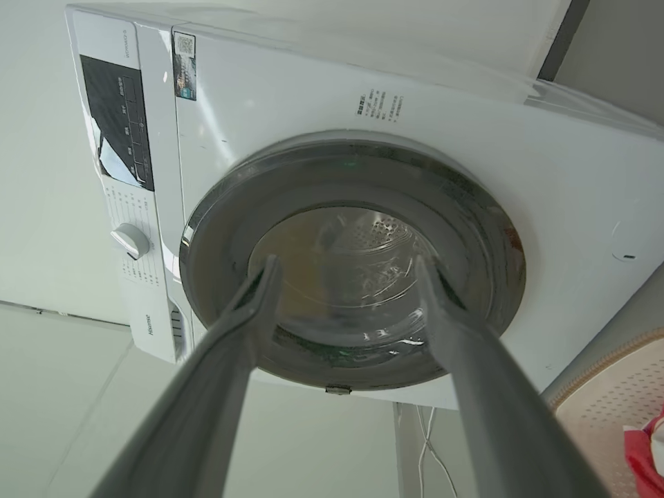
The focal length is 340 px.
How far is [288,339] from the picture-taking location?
61.9 centimetres

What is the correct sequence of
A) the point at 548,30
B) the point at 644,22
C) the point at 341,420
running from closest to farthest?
the point at 644,22
the point at 548,30
the point at 341,420

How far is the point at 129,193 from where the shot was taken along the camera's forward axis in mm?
487

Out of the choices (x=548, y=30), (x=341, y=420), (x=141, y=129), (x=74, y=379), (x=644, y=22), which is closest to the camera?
(x=141, y=129)

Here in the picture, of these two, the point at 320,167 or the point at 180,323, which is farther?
the point at 180,323

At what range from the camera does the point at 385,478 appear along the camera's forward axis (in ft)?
4.20

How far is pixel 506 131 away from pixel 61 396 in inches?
57.75

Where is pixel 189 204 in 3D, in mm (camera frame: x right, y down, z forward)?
(-197, -62, 477)

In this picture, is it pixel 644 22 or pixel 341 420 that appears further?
pixel 341 420

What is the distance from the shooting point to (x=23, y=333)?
4.296 feet

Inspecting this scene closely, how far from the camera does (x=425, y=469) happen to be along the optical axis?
125.0 centimetres

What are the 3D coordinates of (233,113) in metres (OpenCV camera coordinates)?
(-0.114, -0.157, 0.394)

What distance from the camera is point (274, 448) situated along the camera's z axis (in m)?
1.28

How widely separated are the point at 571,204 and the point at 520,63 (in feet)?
2.02

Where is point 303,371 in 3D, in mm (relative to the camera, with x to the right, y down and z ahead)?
(-53, 227, 637)

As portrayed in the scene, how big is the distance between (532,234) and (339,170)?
29.1 cm

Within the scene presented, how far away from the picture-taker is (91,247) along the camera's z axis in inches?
50.74

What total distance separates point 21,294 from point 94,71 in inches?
60.97

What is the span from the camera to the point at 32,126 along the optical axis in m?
1.03

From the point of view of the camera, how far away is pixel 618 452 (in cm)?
47.6

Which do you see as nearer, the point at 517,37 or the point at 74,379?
the point at 517,37

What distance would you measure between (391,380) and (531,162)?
435 mm

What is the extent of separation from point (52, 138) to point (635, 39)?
1.52 metres
